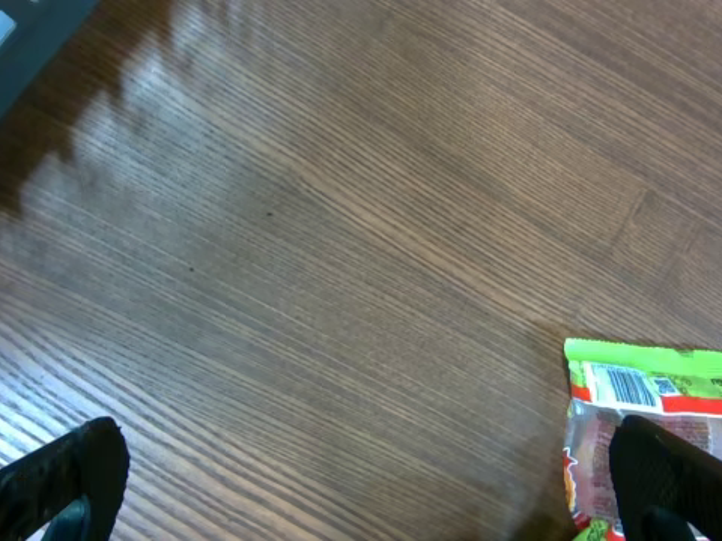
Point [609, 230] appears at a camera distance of 25.6 centimeters.
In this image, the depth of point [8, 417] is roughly 23.1 centimeters.
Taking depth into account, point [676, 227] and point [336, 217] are 18.4 centimeters apart.
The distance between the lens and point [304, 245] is 24.3 centimeters.
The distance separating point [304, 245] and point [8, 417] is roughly 16.1 centimeters.
